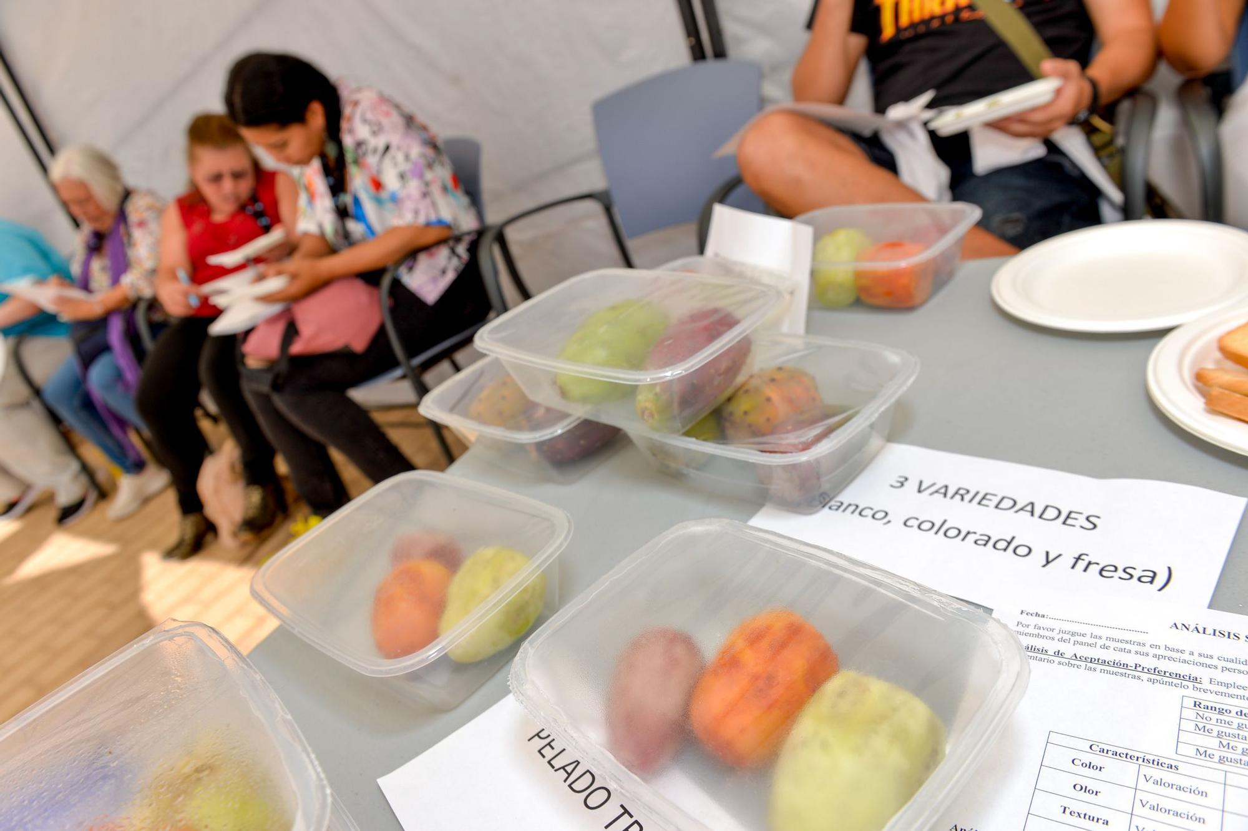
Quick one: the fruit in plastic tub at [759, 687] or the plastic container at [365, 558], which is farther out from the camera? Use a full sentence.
Of the plastic container at [365, 558] and the fruit in plastic tub at [759, 687], the one with the larger depth is the plastic container.
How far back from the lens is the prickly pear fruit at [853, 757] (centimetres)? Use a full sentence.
From where the picture was taken, the prickly pear fruit at [853, 757] is about 29.1 cm away.
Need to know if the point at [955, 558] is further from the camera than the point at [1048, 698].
Yes
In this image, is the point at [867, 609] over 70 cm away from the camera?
No
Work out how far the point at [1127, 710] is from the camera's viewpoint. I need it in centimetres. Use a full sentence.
Looking through the camera, the point at [1127, 710] is about 32.3 cm away.
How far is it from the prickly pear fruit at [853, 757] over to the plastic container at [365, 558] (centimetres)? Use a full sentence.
In the real scene, the prickly pear fruit at [853, 757] and the plastic container at [365, 558] are separated by 27.3 cm, point to point.
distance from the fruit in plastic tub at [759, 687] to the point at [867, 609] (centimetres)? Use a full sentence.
A string stretched from the fruit in plastic tub at [759, 687] to the point at [867, 609] would measure 5.8 cm.
